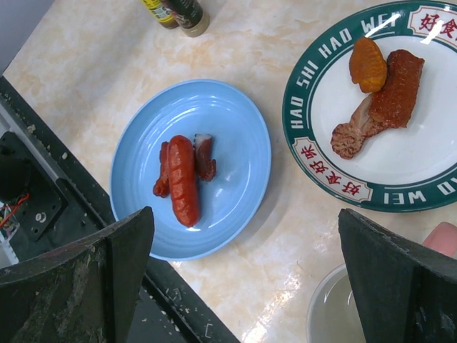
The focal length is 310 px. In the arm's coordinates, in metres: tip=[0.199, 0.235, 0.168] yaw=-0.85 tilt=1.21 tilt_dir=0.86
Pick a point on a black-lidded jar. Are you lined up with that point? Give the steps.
Black-lidded jar: at (191, 17)
Spot straight below the gripper: (307, 243)
Offset right in the picture ≈ -0.119 m
Offset up in the picture ≈ 0.271 m
Picture right, in the arm's axes = (cos(yaw), sin(yaw)) = (cos(-0.85), sin(-0.85)) = (0.660, -0.751)
Picture up, in the arm's axes = (-sin(yaw), cos(yaw)) = (0.751, 0.660)
Move = offset right × picture right + offset up × picture up = -0.119 × (0.660, -0.751) + 0.271 × (0.751, 0.660) = (0.125, 0.268) m
Goal = tip + move = (0.199, 0.235) + (0.125, 0.268) = (0.324, 0.503) m
Distance to move = √(0.125² + 0.268²) = 0.296 m
Lined up (within 0.02 m)? 0.296 ≥ 0.02, so no
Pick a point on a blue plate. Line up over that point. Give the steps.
Blue plate: at (201, 106)
Spot straight below the gripper: (307, 243)
Offset right in the picture ≈ -0.111 m
Offset up in the picture ≈ 0.157 m
Picture right, in the arm's axes = (cos(yaw), sin(yaw)) = (cos(-0.85), sin(-0.85)) = (0.660, -0.751)
Picture up, in the arm's axes = (-sin(yaw), cos(yaw)) = (0.751, 0.660)
Move = offset right × picture right + offset up × picture up = -0.111 × (0.660, -0.751) + 0.157 × (0.751, 0.660) = (0.045, 0.187) m
Goal = tip + move = (0.199, 0.235) + (0.045, 0.187) = (0.244, 0.422) m
Distance to move = √(0.045² + 0.187²) = 0.192 m
Lined up already (within 0.02 m)? 0.192 ≥ 0.02, so no
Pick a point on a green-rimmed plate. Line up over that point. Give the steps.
Green-rimmed plate: at (420, 166)
Spot straight below the gripper: (307, 243)
Offset right in the picture ≈ 0.105 m
Offset up in the picture ≈ 0.060 m
Picture right, in the arm's axes = (cos(yaw), sin(yaw)) = (cos(-0.85), sin(-0.85)) = (0.660, -0.751)
Picture up, in the arm's axes = (-sin(yaw), cos(yaw)) = (0.751, 0.660)
Move = offset right × picture right + offset up × picture up = 0.105 × (0.660, -0.751) + 0.060 × (0.751, 0.660) = (0.114, -0.039) m
Goal = tip + move = (0.199, 0.235) + (0.114, -0.039) = (0.313, 0.196) m
Distance to move = √(0.114² + (-0.039)²) = 0.120 m
Lined up already (within 0.02 m)? 0.120 ≥ 0.02, so no
